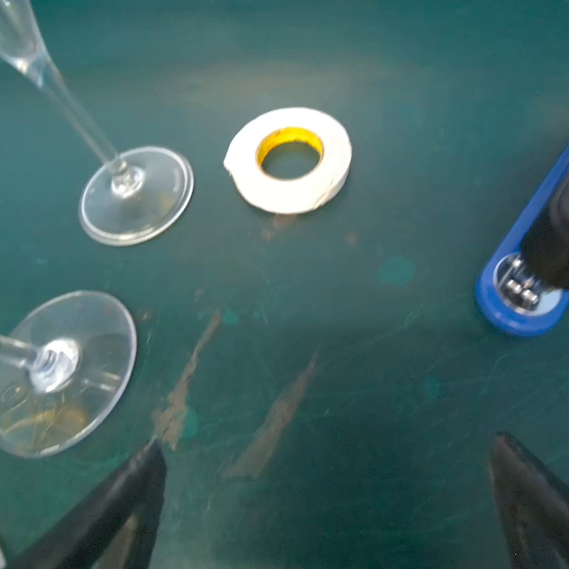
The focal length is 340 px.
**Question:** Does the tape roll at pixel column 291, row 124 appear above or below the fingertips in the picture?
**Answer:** above

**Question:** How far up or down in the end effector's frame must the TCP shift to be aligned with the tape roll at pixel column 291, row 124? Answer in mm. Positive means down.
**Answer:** -60

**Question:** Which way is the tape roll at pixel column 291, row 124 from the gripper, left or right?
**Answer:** left

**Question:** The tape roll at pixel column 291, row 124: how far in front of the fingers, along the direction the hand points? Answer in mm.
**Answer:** 165

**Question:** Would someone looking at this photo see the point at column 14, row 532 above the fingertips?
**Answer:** no

